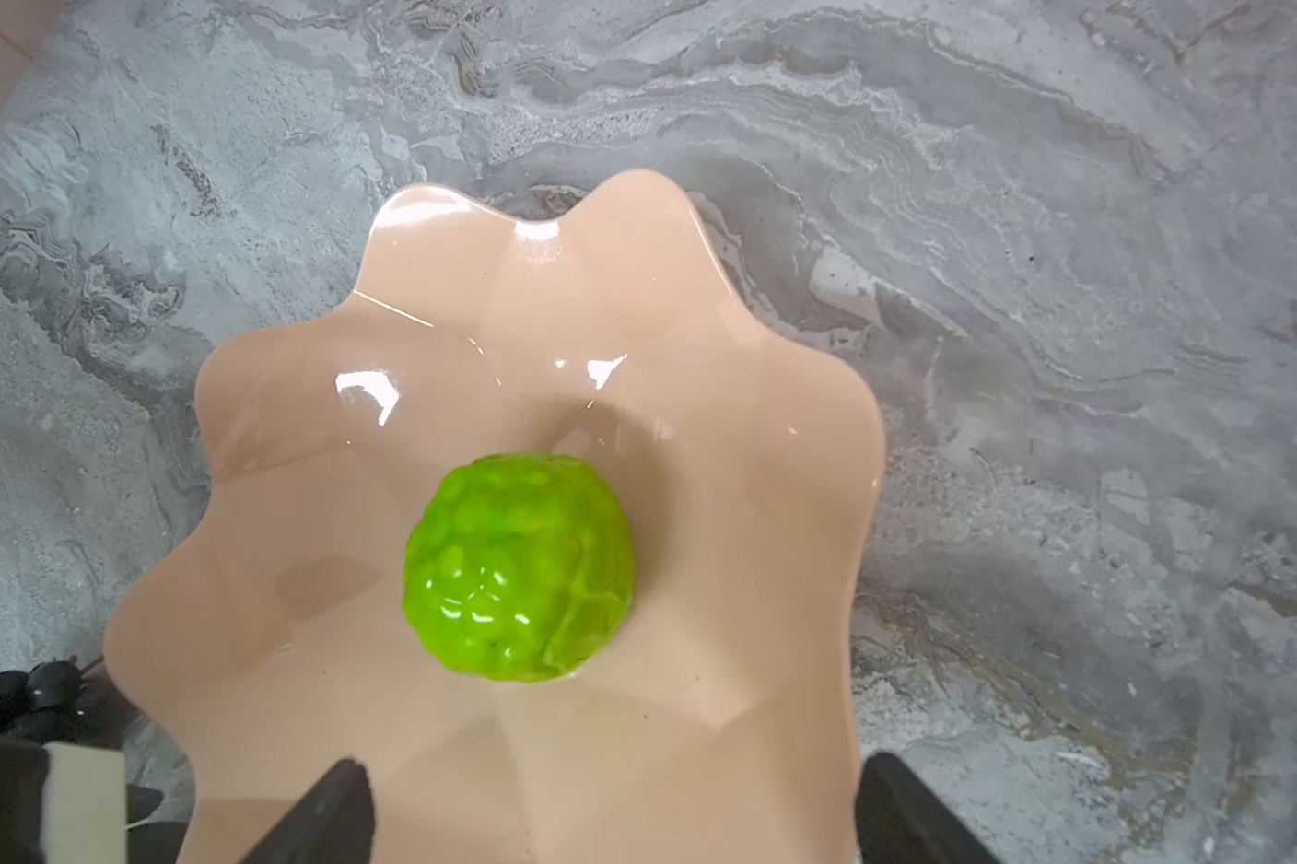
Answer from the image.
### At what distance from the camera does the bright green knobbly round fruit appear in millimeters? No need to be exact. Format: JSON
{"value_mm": 168}

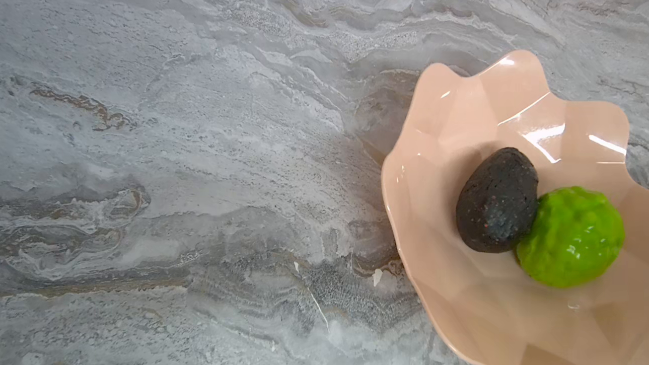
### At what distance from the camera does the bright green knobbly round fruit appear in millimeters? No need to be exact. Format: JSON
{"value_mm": 238}

